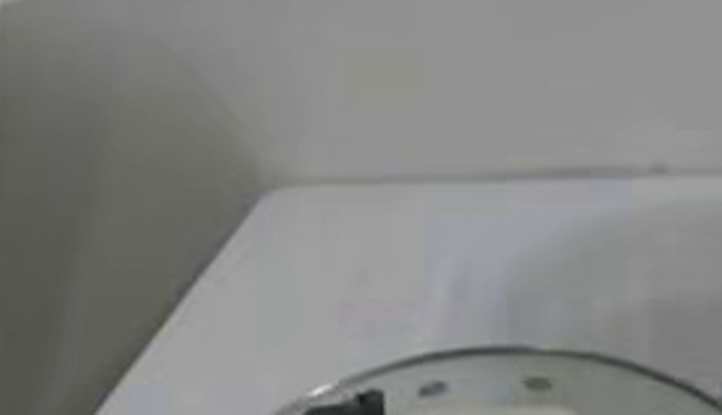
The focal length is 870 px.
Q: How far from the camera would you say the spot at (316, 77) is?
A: 27 in.
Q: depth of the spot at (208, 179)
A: 29 in.
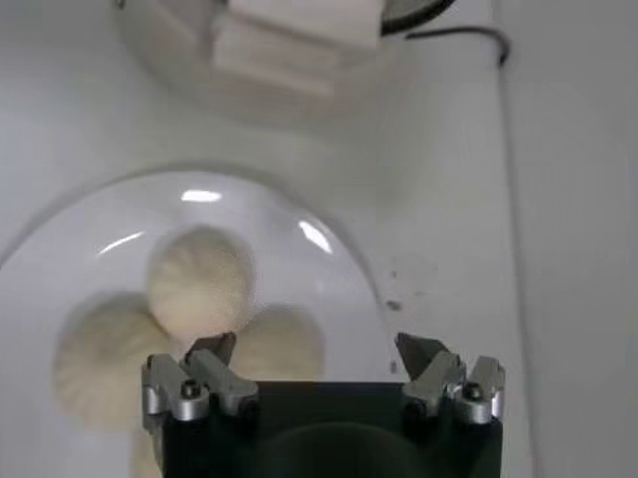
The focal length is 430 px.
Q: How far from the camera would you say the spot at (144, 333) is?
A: 12 in.
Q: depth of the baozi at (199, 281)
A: 13 in.
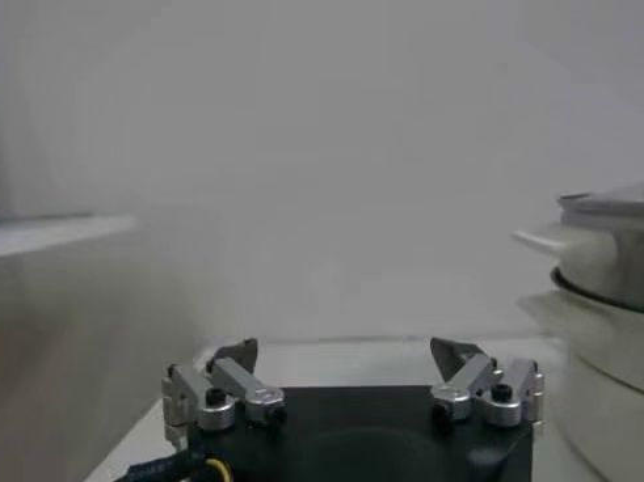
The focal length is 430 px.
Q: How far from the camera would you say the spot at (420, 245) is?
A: 25 in.
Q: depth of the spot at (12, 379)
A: 28 in.
